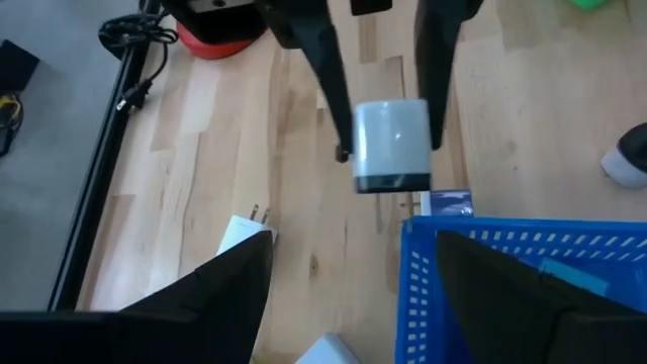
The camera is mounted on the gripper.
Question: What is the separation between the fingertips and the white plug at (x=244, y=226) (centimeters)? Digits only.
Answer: 18.6

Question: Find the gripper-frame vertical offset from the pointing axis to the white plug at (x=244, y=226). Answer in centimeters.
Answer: 7.3 down

